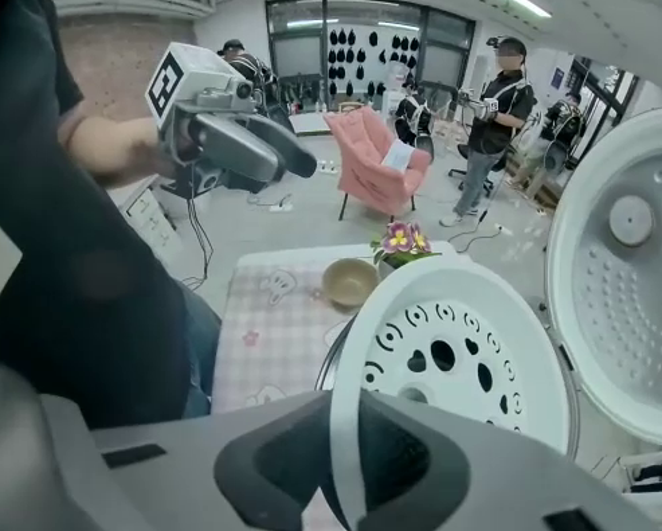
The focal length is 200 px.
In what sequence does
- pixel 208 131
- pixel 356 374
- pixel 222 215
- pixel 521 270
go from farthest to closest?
1. pixel 222 215
2. pixel 521 270
3. pixel 208 131
4. pixel 356 374

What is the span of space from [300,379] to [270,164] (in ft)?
1.124

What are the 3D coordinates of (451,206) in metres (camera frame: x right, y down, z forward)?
(1.328, -0.695, 2.026)

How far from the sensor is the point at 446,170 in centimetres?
263.4

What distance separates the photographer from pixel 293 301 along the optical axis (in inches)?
17.65

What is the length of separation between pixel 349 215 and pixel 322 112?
3.100 metres

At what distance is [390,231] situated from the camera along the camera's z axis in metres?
0.367

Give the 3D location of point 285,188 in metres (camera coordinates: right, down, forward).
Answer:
(-0.566, -0.946, 2.466)

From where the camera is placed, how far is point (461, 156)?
2.965 meters

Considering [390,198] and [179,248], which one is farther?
[179,248]

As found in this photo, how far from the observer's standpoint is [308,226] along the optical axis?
1952 mm

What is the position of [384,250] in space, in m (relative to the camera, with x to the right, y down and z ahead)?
(0.101, -0.029, 0.376)

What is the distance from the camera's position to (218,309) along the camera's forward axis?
147.1cm

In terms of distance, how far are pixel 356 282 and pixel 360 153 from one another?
1236 mm

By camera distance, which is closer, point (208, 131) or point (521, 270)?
point (208, 131)

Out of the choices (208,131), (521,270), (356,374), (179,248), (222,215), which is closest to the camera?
(356,374)

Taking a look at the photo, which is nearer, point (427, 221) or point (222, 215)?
point (427, 221)

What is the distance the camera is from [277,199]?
232.8 centimetres

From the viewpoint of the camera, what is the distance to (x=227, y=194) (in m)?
2.583

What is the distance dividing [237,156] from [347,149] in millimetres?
1450

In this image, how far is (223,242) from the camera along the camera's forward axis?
1.957 meters

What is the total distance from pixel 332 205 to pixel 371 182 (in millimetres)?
753

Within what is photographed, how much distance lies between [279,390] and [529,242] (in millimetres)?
2587
